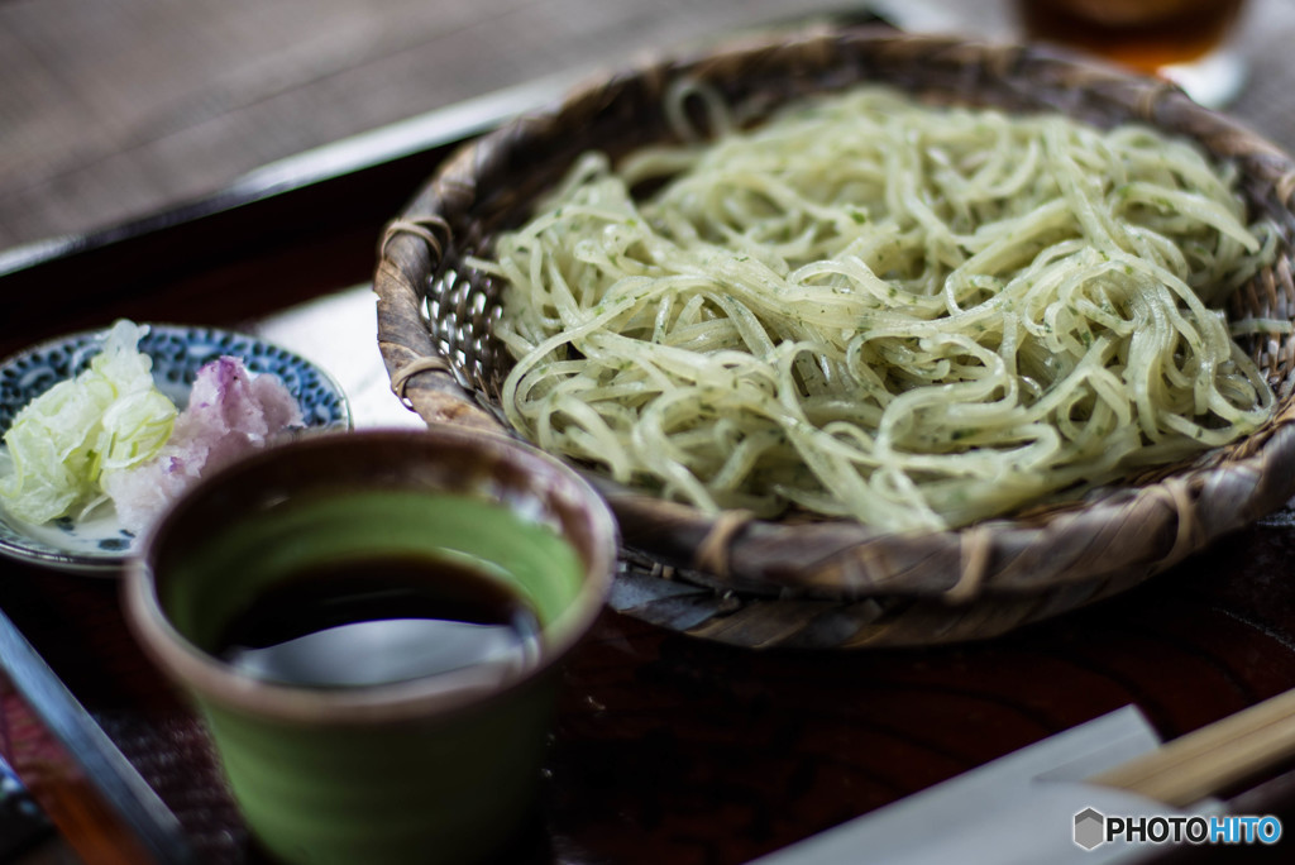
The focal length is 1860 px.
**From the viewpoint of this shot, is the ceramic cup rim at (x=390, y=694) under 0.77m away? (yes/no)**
Yes

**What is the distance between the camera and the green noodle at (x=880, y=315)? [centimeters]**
43.1cm

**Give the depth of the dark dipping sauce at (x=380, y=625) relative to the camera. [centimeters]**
35.1cm

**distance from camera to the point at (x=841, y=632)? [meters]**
0.389m

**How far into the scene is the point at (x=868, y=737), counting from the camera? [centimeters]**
38.0cm

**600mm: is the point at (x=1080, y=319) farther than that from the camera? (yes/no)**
No

